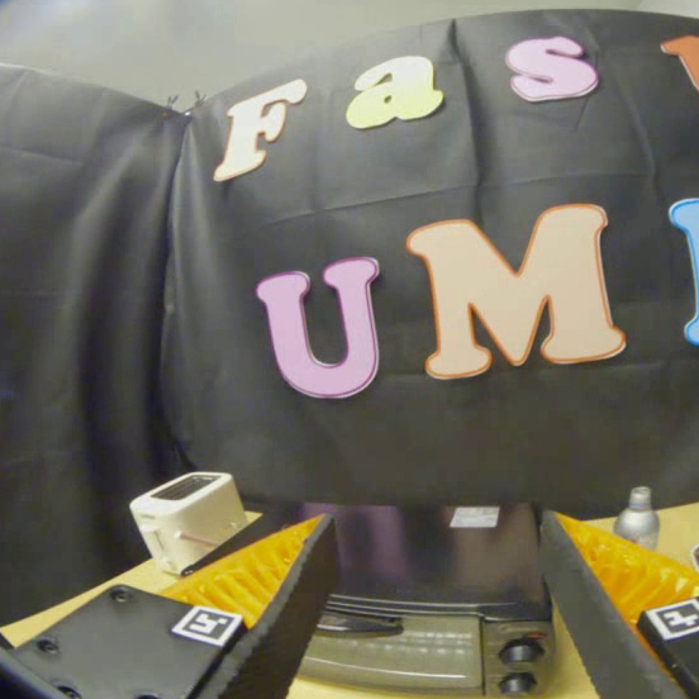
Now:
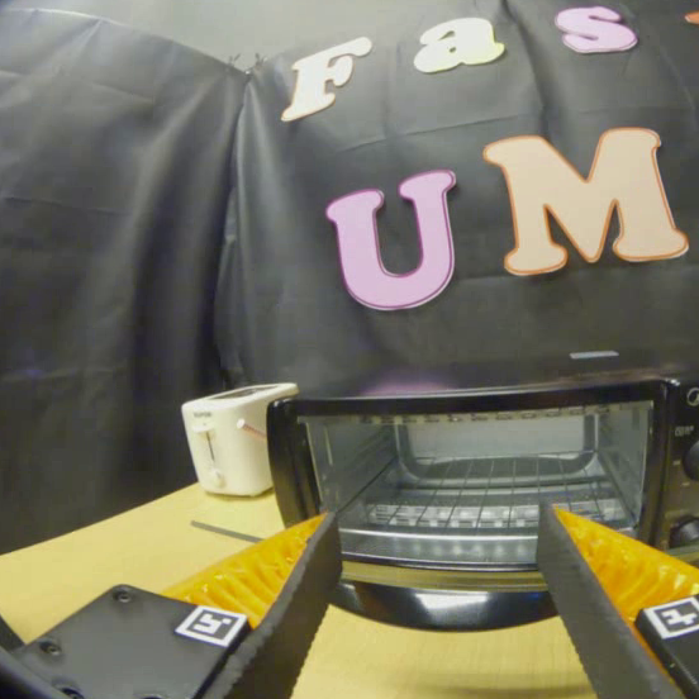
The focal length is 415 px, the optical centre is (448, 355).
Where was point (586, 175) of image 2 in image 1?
[517, 267]
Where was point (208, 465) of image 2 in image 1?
[160, 553]
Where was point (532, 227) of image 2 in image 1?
[455, 328]
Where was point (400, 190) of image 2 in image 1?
[325, 277]
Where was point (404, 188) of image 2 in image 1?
[328, 274]
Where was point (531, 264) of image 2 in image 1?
[452, 367]
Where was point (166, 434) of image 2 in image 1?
[127, 504]
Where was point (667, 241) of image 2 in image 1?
[602, 340]
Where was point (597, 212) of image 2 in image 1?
[526, 310]
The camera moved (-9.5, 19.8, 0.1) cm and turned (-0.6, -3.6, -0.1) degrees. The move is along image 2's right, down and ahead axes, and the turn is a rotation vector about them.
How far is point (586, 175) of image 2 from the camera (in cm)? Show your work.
Match in image 1: (517, 267)
Lens distortion: too large to triangulate
Depth ~ 67.3 cm
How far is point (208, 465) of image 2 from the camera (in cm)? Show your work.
Match in image 1: (160, 553)
Lens distortion: too large to triangulate
Depth ~ 53.4 cm
